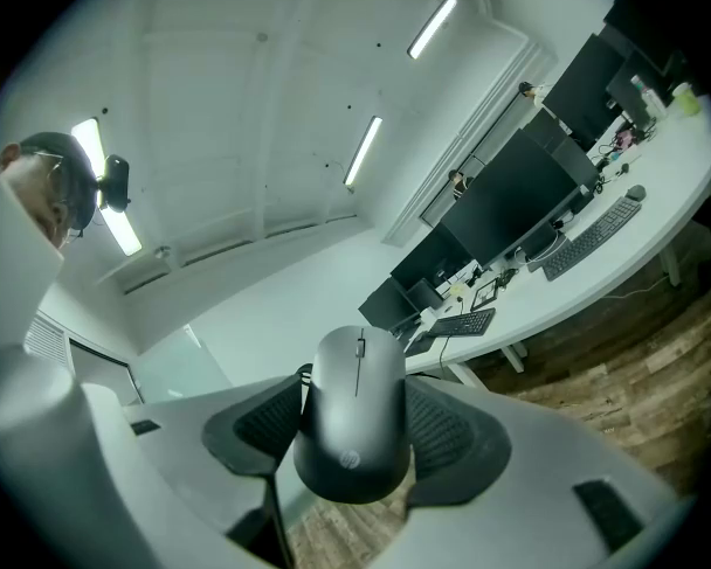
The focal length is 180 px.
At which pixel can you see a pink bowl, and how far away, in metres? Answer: not in frame
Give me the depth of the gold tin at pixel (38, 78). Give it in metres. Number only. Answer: can't see any gold tin
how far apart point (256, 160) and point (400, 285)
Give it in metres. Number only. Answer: 2.36
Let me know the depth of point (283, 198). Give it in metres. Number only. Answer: 2.85
